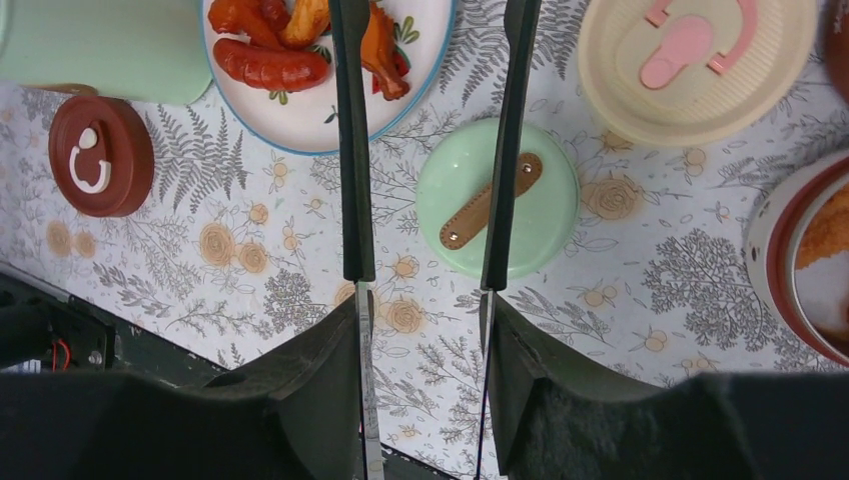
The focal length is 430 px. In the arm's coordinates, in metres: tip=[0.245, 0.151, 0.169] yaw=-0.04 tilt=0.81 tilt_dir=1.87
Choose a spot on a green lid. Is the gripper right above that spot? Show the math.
Green lid: at (455, 175)
Going straight down, the gripper lands at: (506, 242)
Offset right in the picture ≈ -0.031 m
Offset up in the picture ≈ 0.046 m
Picture right, in the arm's axes = (cos(yaw), sin(yaw)) = (cos(-0.04), sin(-0.04)) = (0.999, -0.040)
Picture up, in the arm's axes = (-sin(yaw), cos(yaw)) = (0.040, 0.999)
Move = offset right × picture right + offset up × picture up = -0.031 × (0.999, -0.040) + 0.046 × (0.040, 0.999) = (-0.029, 0.047) m
Goal = tip + move = (0.245, 0.151) + (-0.029, 0.047) = (0.216, 0.198) m
Distance to move = √((-0.029)² + 0.047²) = 0.055 m
Lined up (within 0.02 m)? 0.055 ≥ 0.02, so no
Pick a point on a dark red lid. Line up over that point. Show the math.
Dark red lid: at (101, 147)
Going straight down, the gripper lands at: (506, 242)
Offset right in the picture ≈ -0.366 m
Offset up in the picture ≈ 0.076 m
Picture right, in the arm's axes = (cos(yaw), sin(yaw)) = (cos(-0.04), sin(-0.04)) = (0.999, -0.040)
Picture up, in the arm's axes = (-sin(yaw), cos(yaw)) = (0.040, 0.999)
Move = offset right × picture right + offset up × picture up = -0.366 × (0.999, -0.040) + 0.076 × (0.040, 0.999) = (-0.363, 0.091) m
Goal = tip + move = (0.245, 0.151) + (-0.363, 0.091) = (-0.118, 0.242) m
Distance to move = √((-0.363)² + 0.091²) = 0.374 m
Lined up to begin with (within 0.02 m)? 0.374 ≥ 0.02, so no
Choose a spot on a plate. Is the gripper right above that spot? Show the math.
Plate: at (290, 119)
Going straight down, the gripper lands at: (506, 242)
Offset right in the picture ≈ -0.167 m
Offset up in the picture ≈ 0.091 m
Picture right, in the arm's axes = (cos(yaw), sin(yaw)) = (cos(-0.04), sin(-0.04)) = (0.999, -0.040)
Picture up, in the arm's axes = (-sin(yaw), cos(yaw)) = (0.040, 0.999)
Move = offset right × picture right + offset up × picture up = -0.167 × (0.999, -0.040) + 0.091 × (0.040, 0.999) = (-0.163, 0.098) m
Goal = tip + move = (0.245, 0.151) + (-0.163, 0.098) = (0.082, 0.249) m
Distance to move = √((-0.163)² + 0.098²) = 0.190 m
Lined up (within 0.02 m)? 0.190 ≥ 0.02, so no
